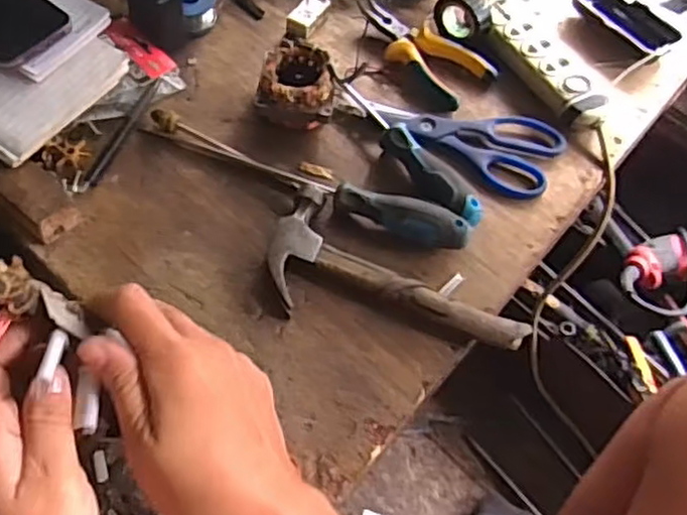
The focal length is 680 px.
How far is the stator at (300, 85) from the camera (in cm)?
64.8
